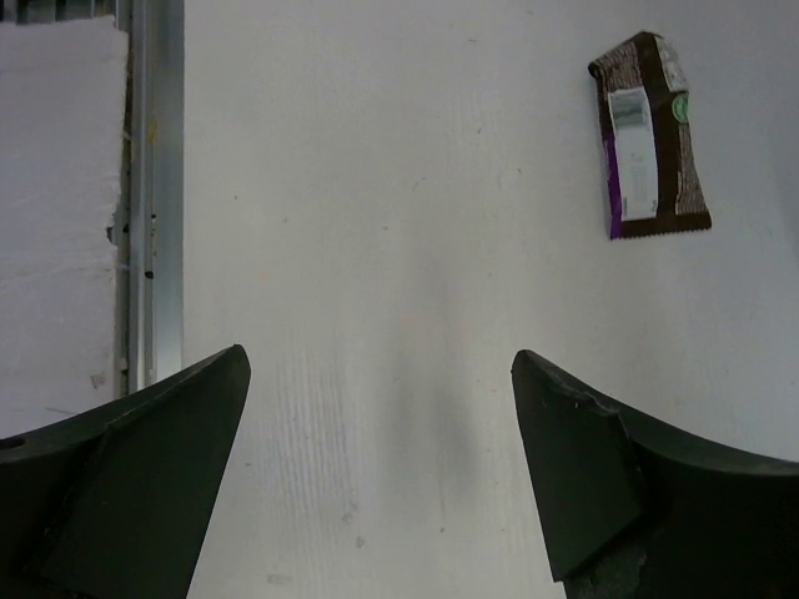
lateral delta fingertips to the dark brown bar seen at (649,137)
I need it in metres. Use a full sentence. The TCP must translate sideways to align with the dark brown bar seen at (649,137), by 0.155 metres right.
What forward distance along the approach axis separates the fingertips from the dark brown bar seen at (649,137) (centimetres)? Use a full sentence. Moving straight along its axis, the tool tip reaches the level of the dark brown bar seen at (649,137) after 18.1 centimetres.
